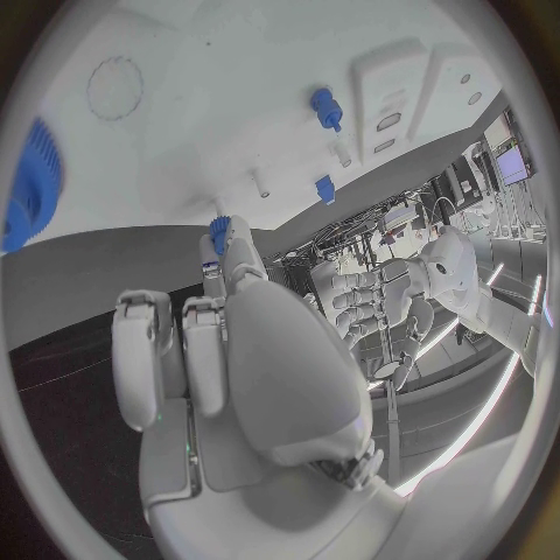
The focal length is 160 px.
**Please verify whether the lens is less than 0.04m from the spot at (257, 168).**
No.

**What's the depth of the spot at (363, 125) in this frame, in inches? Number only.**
3.4

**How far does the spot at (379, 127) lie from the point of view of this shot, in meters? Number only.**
0.088

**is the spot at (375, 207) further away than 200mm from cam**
Yes.

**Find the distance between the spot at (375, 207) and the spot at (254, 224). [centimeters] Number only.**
47.4

